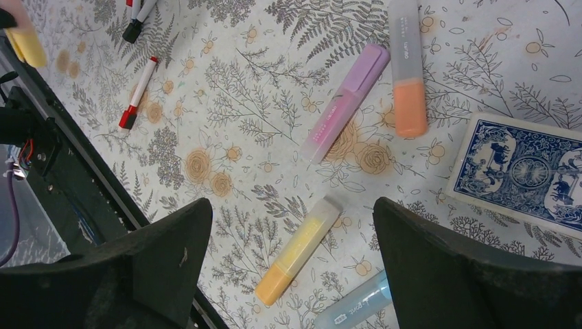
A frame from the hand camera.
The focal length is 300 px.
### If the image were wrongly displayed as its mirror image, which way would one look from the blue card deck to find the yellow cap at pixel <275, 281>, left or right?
Right.

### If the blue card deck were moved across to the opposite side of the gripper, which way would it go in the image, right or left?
Left.

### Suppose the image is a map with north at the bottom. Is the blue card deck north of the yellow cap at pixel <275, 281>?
No.

